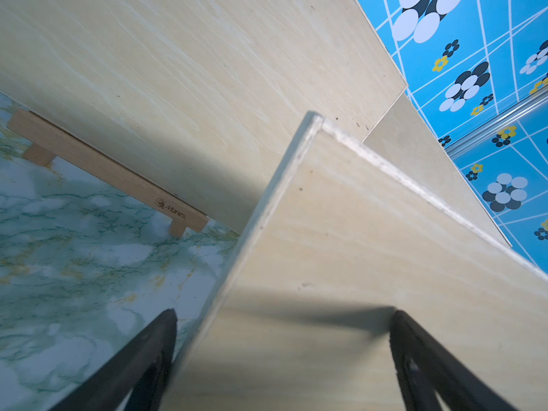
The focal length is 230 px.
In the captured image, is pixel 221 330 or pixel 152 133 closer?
pixel 221 330

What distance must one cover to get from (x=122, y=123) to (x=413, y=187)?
0.891ft

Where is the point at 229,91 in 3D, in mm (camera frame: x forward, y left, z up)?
(249, 48, 118)

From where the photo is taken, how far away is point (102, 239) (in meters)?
0.257

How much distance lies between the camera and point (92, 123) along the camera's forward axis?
0.763 ft

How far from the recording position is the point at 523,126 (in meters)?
0.693

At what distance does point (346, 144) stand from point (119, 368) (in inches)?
3.40

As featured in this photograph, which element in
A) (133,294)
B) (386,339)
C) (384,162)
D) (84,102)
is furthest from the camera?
(133,294)

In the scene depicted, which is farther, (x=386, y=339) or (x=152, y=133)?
(x=152, y=133)

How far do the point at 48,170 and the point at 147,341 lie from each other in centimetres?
27.6

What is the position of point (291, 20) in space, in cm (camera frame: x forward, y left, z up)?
(23.6, -1.9, 18.6)

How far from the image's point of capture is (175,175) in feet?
0.891

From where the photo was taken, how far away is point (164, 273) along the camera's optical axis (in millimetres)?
287

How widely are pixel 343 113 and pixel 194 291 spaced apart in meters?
0.289

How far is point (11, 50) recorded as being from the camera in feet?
0.651

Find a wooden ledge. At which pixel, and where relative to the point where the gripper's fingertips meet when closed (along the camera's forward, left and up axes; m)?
(107, 170), offset (0.146, 0.178, 0.080)

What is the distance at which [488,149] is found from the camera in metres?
0.750

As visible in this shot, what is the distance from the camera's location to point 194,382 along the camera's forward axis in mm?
83
